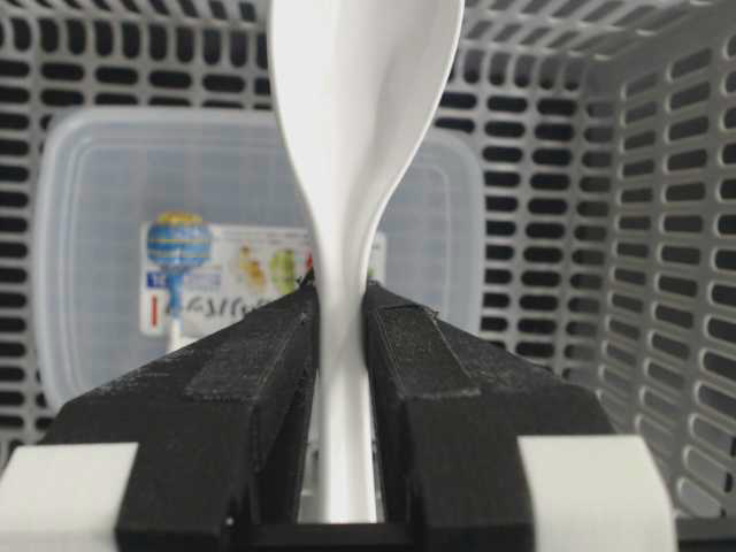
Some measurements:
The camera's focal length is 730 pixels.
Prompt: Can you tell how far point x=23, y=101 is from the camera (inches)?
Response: 15.9 inches.

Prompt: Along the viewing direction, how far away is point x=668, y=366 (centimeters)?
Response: 37.3 centimeters.

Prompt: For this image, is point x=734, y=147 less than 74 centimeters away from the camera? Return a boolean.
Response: True

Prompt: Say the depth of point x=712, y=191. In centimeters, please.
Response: 34.0 centimeters.

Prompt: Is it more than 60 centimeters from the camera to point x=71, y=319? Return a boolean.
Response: False

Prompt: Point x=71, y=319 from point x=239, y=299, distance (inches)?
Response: 3.1 inches.

